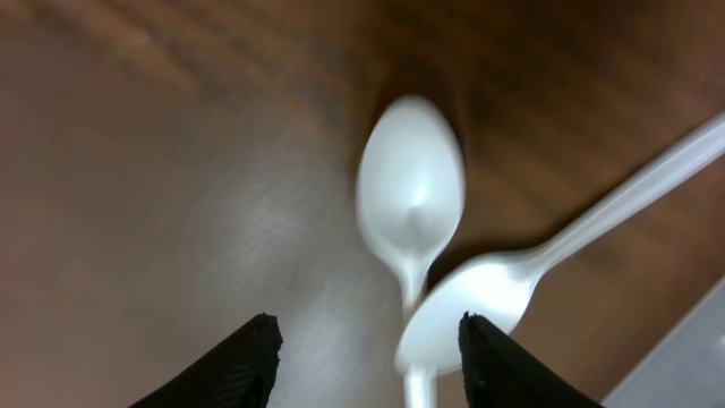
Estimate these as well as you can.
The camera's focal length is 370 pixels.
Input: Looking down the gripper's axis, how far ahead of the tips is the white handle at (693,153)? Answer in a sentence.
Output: Along where the gripper points, the separation between its tips and the white handle at (693,153) is 2.3 in.
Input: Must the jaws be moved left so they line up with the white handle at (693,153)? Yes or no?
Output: no
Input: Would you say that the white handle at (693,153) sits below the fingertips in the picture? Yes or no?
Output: No.
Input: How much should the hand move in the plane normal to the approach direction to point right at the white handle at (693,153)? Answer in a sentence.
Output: It's 4.8 in to the right and 1.2 in up in the gripper's frame.
